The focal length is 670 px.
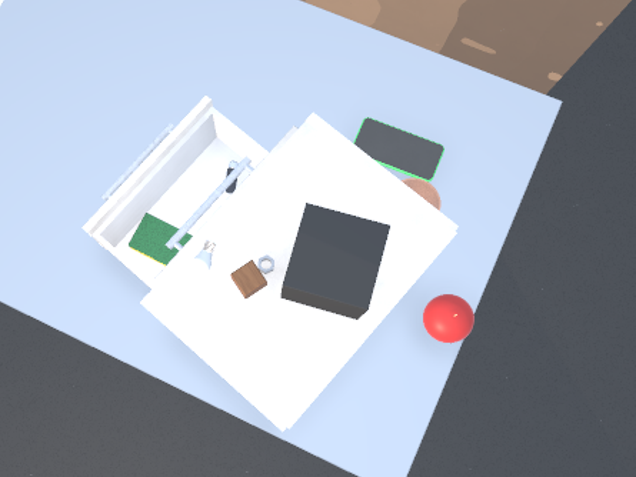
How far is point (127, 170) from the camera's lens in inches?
41.39

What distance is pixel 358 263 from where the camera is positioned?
731 mm

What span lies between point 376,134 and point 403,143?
4.8 centimetres

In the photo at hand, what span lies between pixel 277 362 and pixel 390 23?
2.899ft

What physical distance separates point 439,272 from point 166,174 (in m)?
0.472

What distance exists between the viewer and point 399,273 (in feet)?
2.705

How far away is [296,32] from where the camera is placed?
1.220 metres

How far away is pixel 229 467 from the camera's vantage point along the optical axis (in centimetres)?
184.1

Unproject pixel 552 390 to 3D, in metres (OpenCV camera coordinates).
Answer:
(0.644, 0.426, 1.962)

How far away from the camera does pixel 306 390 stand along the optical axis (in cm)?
78.3

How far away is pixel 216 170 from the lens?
1.130m

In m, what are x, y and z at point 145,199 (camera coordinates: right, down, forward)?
(-0.277, -0.063, 1.054)

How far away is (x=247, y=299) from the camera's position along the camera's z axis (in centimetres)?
80.3

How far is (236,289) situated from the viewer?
80.5cm

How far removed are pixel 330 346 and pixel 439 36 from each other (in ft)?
2.736

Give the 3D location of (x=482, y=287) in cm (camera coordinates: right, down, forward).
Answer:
(26.2, 8.1, 113.4)
